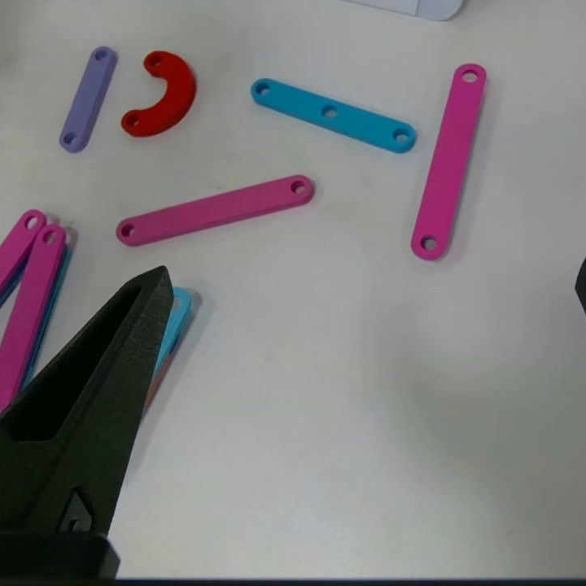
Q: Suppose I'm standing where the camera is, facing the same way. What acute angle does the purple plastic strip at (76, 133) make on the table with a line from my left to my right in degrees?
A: 77
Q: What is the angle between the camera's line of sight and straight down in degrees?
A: 24
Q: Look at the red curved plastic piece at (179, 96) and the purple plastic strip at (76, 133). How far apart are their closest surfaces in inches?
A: 1
